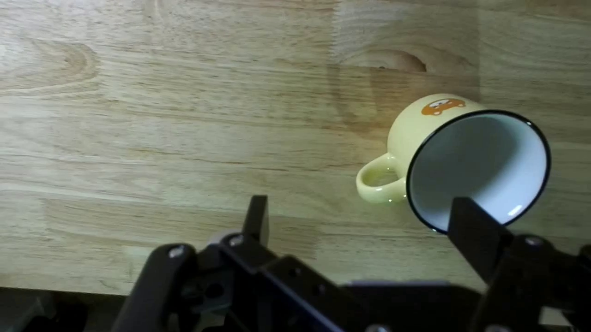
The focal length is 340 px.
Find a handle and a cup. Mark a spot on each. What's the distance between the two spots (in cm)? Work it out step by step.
Handle: at (388, 192), depth ≈ 25.1 cm
Cup: at (468, 150), depth ≈ 28.9 cm
Gap across the image ≈ 8.5 cm
Depth gap = 28.9 - 25.1 = 3.8 cm
Straight-line distance = sqrt(gap across the image^2 + depth gap^2) = sqrt(8.5^2 + 3.8^2) = 9.3 cm
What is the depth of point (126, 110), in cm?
30.5
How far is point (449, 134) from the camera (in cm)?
29.4
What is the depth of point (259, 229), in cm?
12.6
